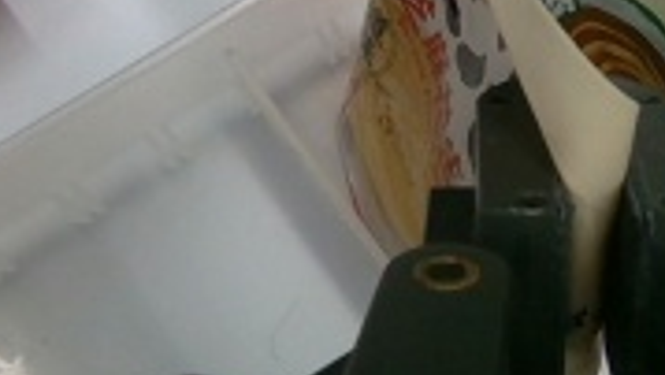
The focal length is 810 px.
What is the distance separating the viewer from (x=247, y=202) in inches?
8.96

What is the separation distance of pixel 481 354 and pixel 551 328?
0.020 m

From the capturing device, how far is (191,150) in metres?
0.228

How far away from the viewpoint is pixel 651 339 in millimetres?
76

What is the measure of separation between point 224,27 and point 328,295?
7.9 centimetres

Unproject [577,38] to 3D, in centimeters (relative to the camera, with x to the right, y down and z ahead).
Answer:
(5.8, -3.5, 18.3)

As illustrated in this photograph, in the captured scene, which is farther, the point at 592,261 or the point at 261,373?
the point at 261,373

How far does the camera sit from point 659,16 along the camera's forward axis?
0.541ft

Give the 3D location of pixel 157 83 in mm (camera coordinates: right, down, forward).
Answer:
(-46, -29, 229)

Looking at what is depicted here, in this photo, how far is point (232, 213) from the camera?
227 millimetres

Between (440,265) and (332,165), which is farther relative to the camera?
(332,165)

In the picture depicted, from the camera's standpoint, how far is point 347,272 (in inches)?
8.93

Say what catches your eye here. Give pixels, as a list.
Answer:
- cream spouted pouch [455,46]

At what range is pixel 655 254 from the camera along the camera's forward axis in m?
0.073

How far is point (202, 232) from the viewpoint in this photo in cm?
22.7

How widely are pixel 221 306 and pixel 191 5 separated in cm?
8.2
